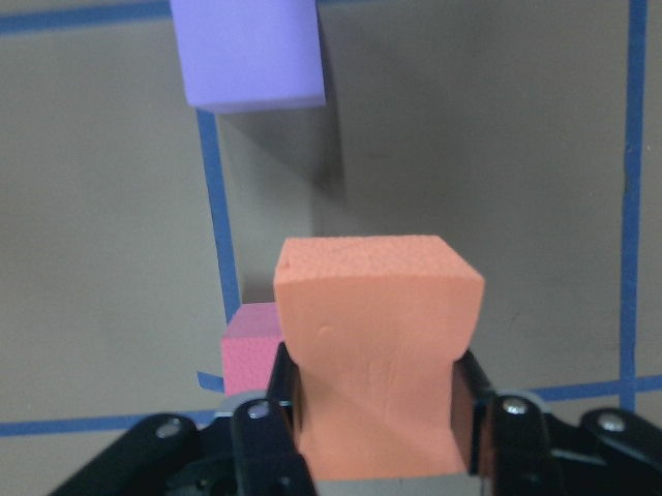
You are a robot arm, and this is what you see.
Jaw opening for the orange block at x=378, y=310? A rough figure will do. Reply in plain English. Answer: I'd say 5 centimeters.
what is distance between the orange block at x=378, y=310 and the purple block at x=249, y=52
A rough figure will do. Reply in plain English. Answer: About 13 centimeters apart.
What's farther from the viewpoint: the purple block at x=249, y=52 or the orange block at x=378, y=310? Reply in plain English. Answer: The purple block sits farther back.
